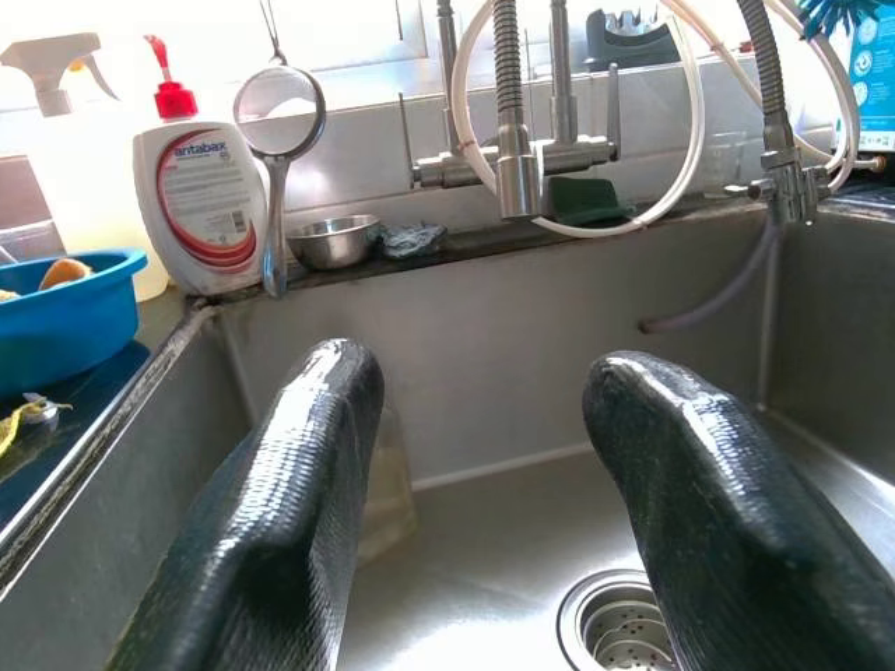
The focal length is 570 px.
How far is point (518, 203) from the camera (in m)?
0.30
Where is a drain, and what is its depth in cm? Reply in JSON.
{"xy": [610, 625], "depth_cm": 42.2}
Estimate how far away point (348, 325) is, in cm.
51.2
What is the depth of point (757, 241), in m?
0.56
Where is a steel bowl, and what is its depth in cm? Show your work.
Location: (330, 243)
Endpoints: (291, 248), (375, 238)
Size in pixels = √((375 - 291)² + (248 - 238)²) = 85 px
Actual size ≈ 7.4 cm
Depth = focal length × actual size / size in pixels = 570 × 7.4 / 85 = 49.6 cm
